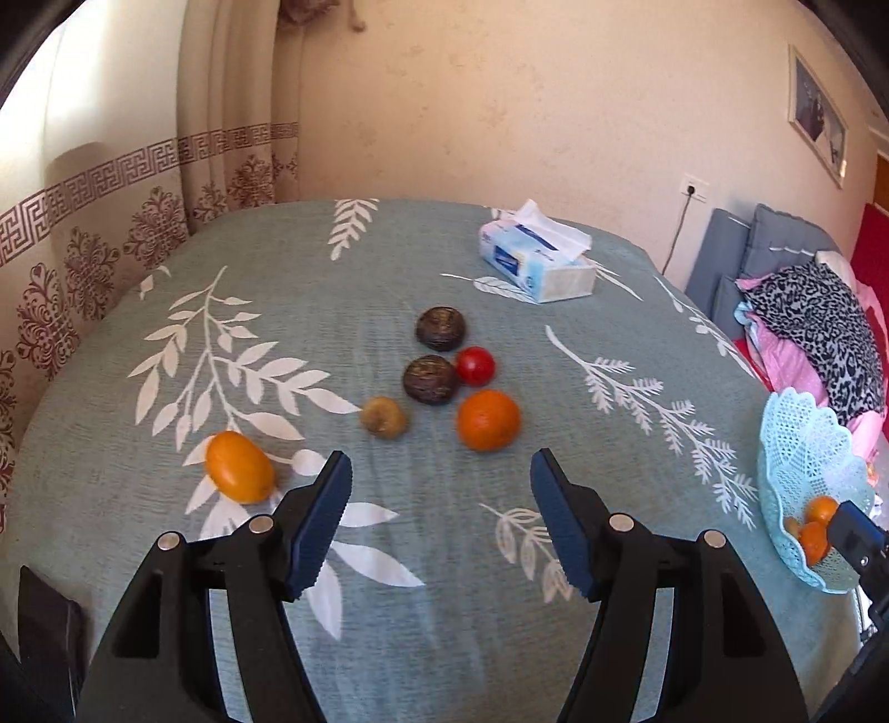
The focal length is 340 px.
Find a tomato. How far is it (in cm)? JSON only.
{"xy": [475, 366], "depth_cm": 24.5}
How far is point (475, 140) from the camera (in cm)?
91.6
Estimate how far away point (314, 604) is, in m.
0.129
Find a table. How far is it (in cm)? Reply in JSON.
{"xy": [556, 640], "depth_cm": 12.5}
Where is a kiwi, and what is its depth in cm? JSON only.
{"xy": [384, 417], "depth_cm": 20.1}
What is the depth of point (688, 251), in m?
1.209
